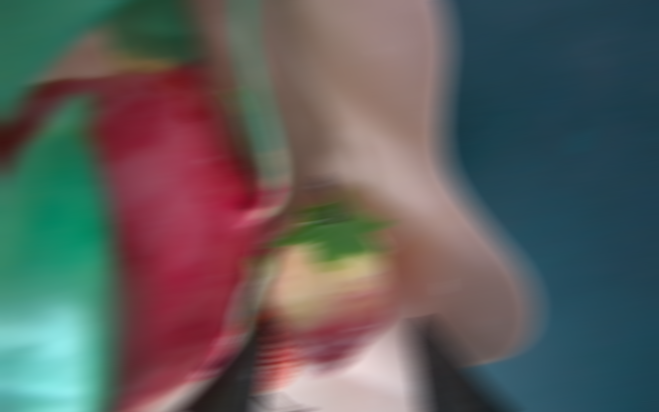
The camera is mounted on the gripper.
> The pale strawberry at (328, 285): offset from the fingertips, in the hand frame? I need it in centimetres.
left 0.2, up 2.5, back 0.1
